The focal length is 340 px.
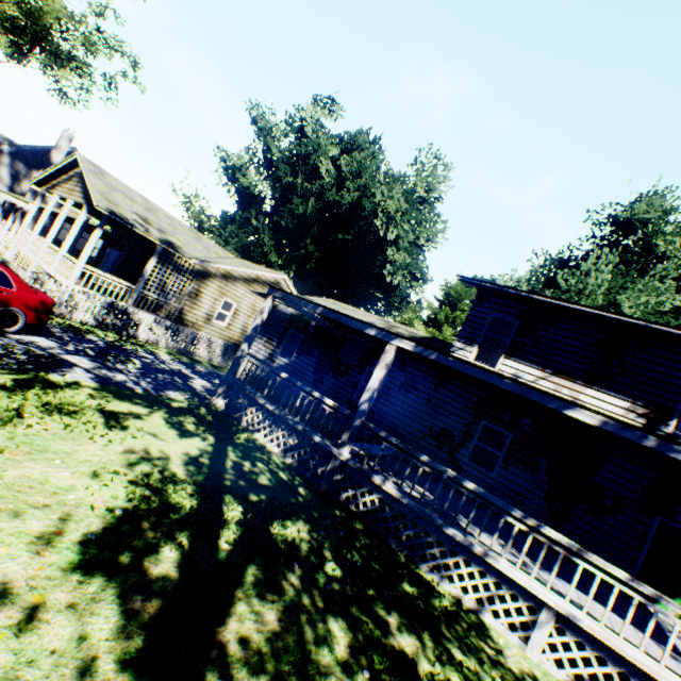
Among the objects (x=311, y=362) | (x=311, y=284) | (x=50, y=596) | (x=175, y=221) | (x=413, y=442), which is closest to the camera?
(x=50, y=596)

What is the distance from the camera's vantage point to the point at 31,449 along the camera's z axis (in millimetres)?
4996

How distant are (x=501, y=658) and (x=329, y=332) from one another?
1251 cm

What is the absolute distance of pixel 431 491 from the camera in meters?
9.77

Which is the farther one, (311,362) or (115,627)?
(311,362)

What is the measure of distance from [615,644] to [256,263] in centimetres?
5628

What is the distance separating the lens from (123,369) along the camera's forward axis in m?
10.5

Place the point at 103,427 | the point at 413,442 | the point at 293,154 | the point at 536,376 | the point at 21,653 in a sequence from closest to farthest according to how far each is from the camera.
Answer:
the point at 21,653, the point at 103,427, the point at 536,376, the point at 413,442, the point at 293,154

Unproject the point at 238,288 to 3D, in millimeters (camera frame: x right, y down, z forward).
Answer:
(-6197, -3147, 20766)

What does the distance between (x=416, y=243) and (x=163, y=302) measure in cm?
3760

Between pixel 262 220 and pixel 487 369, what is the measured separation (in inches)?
1872

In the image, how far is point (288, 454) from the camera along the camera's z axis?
31.6ft

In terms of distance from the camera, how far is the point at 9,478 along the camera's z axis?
4.28m

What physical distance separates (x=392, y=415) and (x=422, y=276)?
4666cm

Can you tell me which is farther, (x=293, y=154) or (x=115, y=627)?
(x=293, y=154)

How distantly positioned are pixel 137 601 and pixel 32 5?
38434 mm

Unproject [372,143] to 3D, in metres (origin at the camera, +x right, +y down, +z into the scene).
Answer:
(4.49, -27.28, 47.06)

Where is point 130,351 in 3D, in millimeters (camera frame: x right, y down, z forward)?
(-7966, 423, 12906)

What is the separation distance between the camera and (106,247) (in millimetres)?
22578

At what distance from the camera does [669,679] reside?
508 cm

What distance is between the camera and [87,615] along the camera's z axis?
317 cm

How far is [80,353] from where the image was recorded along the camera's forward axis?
10.0 meters
